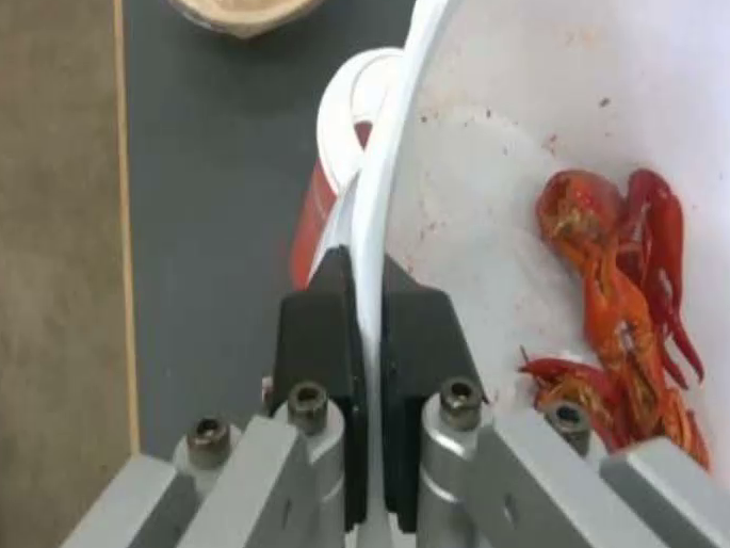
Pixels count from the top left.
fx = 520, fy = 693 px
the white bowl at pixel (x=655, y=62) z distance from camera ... 213 millimeters
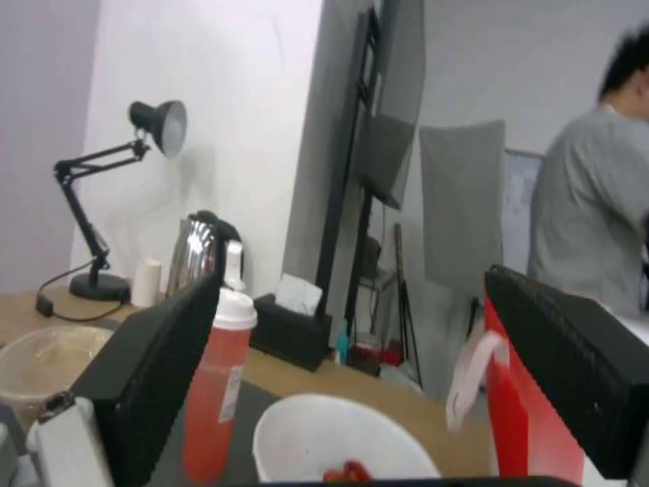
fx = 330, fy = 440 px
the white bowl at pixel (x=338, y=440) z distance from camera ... 506 millimeters
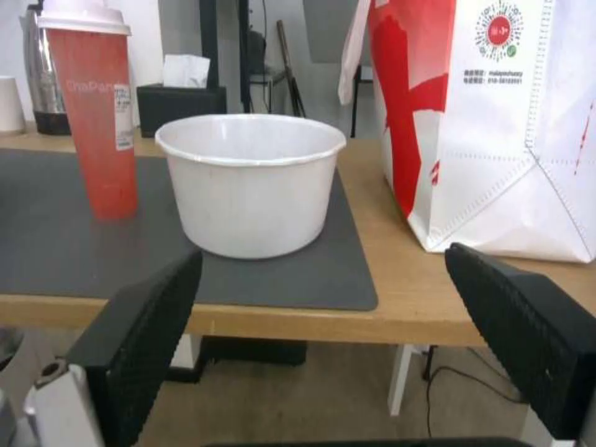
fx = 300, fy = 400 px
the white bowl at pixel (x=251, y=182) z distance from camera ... 290 millimeters
